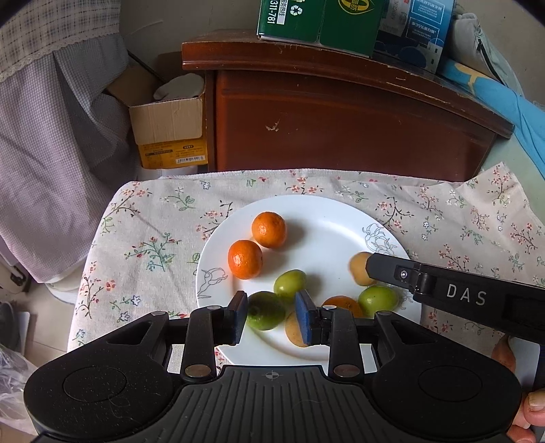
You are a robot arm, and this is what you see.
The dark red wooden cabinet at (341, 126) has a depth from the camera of 10.8 in.
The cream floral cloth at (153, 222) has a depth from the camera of 9.9 in.
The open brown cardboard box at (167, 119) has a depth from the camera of 14.0 in.
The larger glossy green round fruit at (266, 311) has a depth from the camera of 6.5 in.
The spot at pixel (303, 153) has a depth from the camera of 11.9 in.
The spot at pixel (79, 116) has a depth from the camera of 10.4 in.
